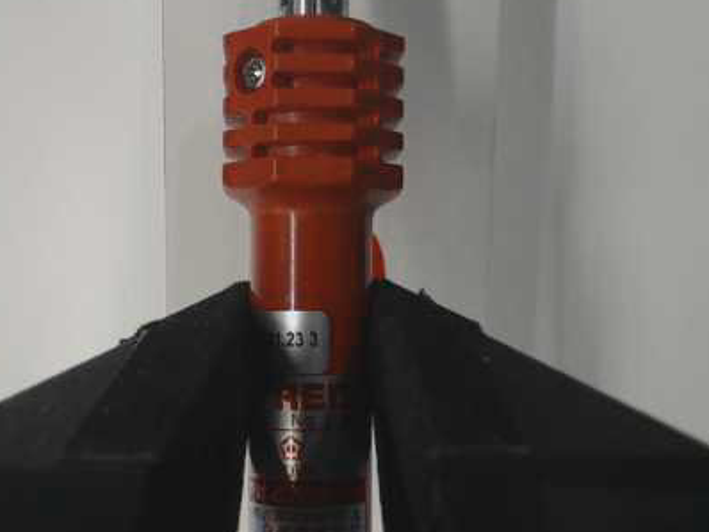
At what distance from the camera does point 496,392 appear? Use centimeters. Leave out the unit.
10.0

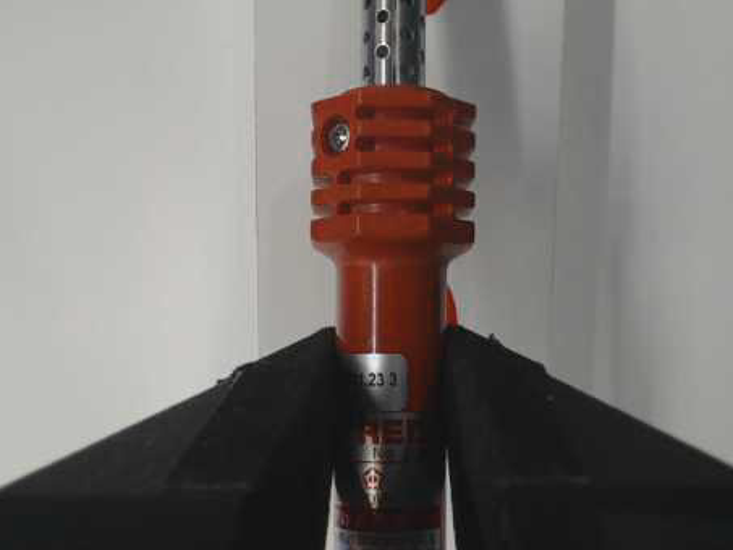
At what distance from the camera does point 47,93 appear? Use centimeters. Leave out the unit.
20.5

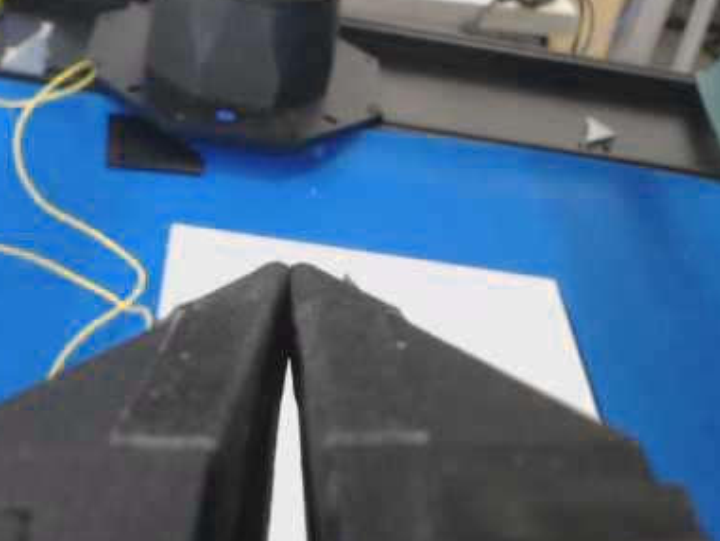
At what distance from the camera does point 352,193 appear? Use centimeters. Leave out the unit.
72.4

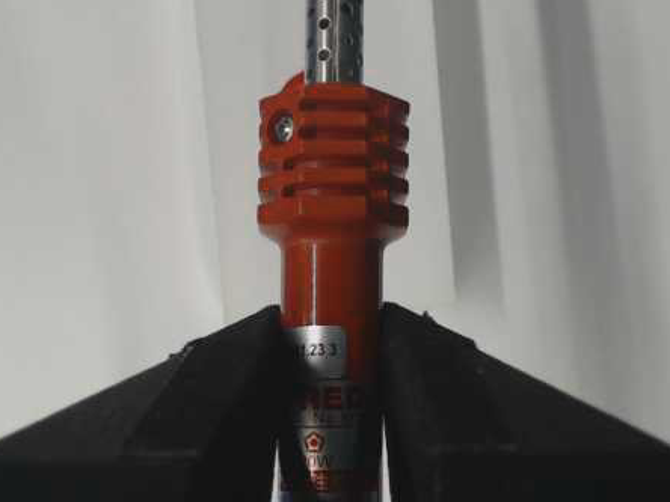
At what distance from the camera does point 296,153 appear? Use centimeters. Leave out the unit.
15.0

